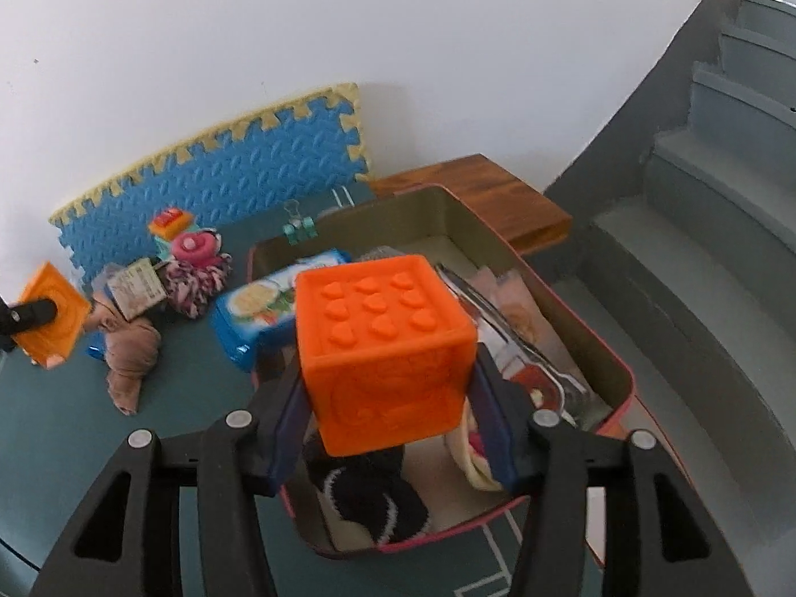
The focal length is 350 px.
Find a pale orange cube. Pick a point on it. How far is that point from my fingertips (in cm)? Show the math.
Where the fingertips would meet: pixel (394, 357), depth ≈ 12.9 cm
Pale orange cube: pixel (386, 339), depth ≈ 10.2 cm
Forward = object depth − fingertip depth = 10.2 − 12.9 = -2.7 cm
Right of the fingertips ≈ -0.3 cm
Down from the fingertips ≈ -1.3 cm
Straight-line distance = √(forward² + right² + down²) = √((-2.7)² + (-0.3)² + (-1.3)²) = 3.0 cm
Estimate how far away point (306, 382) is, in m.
0.10
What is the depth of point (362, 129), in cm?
48.0
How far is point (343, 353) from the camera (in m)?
0.10
